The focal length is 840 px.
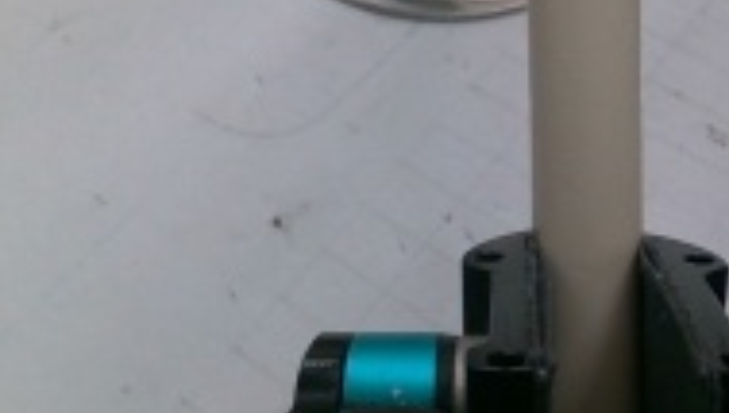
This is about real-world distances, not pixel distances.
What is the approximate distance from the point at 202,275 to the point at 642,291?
0.19 meters

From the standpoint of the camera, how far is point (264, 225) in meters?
0.27

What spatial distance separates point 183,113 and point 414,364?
0.756ft

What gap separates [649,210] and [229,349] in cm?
13.4

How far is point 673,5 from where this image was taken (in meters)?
0.30

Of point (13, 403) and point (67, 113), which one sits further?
point (67, 113)

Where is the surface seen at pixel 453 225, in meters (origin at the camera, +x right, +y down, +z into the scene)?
(0.028, 0.006, 0.259)

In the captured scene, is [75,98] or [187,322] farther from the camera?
[75,98]

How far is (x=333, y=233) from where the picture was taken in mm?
263

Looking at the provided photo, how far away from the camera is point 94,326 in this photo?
0.837 ft

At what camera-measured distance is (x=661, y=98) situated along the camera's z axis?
0.28 metres

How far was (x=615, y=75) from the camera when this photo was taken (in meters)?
0.09

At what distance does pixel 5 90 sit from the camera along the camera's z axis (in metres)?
0.31

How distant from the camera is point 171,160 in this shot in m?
0.28

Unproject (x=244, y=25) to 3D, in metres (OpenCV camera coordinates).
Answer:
(-0.041, -0.064, 0.315)

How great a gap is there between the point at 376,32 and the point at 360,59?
0.01 m

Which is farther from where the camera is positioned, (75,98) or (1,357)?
(75,98)

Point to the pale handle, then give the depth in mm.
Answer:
(584, 94), 88 mm
